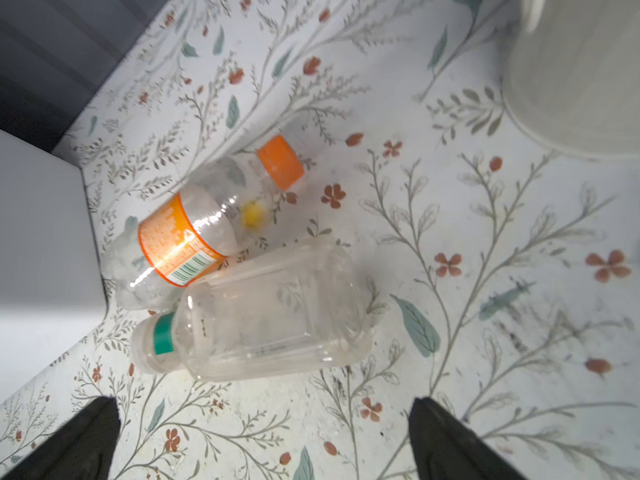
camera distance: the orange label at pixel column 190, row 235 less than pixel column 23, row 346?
yes

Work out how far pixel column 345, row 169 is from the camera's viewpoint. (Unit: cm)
21.4

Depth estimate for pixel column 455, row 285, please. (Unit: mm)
179

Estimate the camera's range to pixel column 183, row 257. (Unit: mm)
181

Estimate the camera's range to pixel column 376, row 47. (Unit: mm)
225

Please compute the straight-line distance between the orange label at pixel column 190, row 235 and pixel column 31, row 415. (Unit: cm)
29.6

